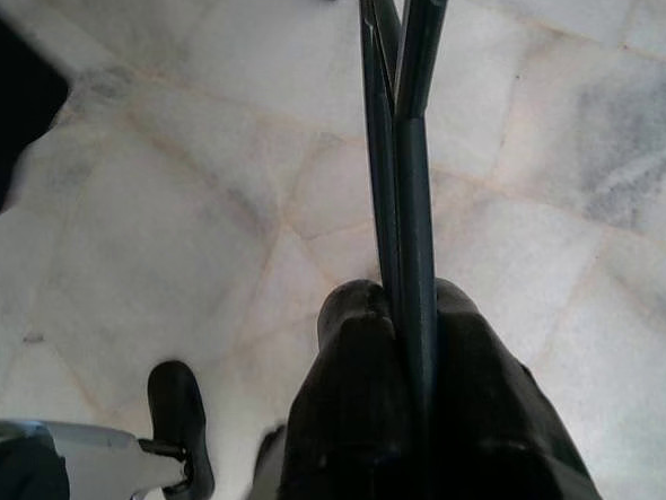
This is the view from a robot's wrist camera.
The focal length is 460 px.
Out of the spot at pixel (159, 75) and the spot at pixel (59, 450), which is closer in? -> Looks like the spot at pixel (59, 450).
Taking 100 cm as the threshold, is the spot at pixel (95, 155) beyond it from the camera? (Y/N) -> N
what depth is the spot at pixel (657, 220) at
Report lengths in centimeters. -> Depth: 64.5 cm.
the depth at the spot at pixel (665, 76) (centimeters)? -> Around 66.8 cm.
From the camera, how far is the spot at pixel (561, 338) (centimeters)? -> Maybe 63.4 cm.
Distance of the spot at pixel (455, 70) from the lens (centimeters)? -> The depth is 67.4 cm.
